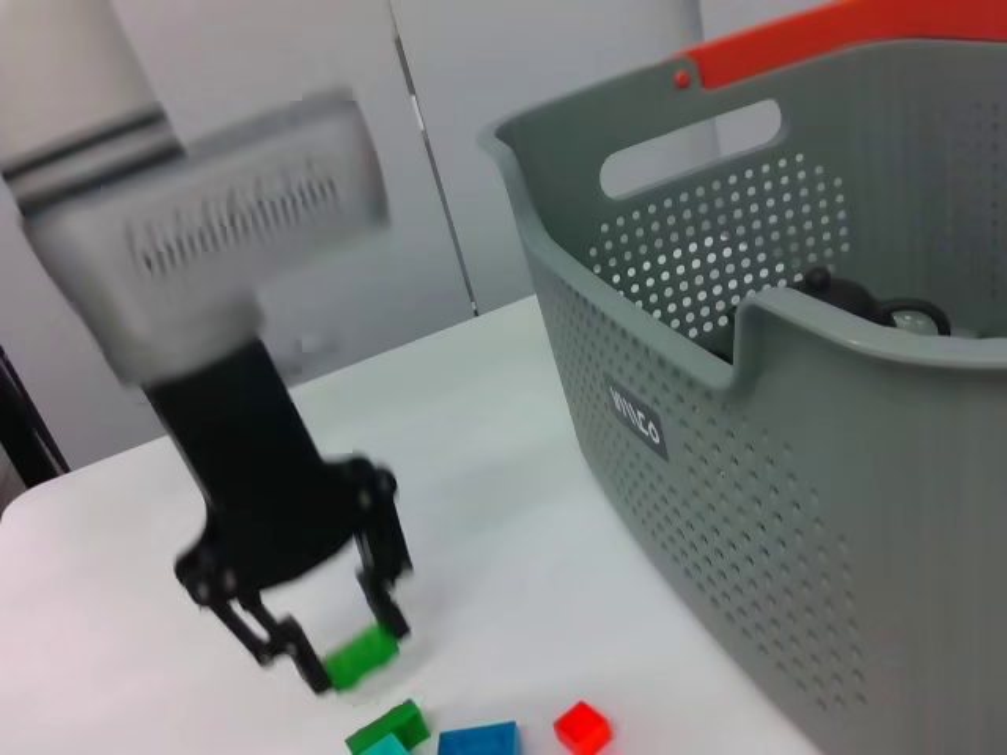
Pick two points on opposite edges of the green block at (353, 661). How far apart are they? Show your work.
Actual size ≈ 3.1 cm
Edge pixels: (329, 678), (390, 637)
Size in the image = √((390 - 329)² + (678 - 637)²) = 73 px
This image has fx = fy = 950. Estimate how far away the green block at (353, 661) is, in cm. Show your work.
Depth = focal length · actual size / size in the image = 950 · 3.1 / 73 = 40.3 cm
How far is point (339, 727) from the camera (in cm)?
41.9
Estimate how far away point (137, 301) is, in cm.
29.9
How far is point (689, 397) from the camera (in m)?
0.32
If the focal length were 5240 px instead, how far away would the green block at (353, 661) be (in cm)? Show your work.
Depth = focal length · actual size / size in the image = 5240 · 3.1 / 73 = 222.5 cm
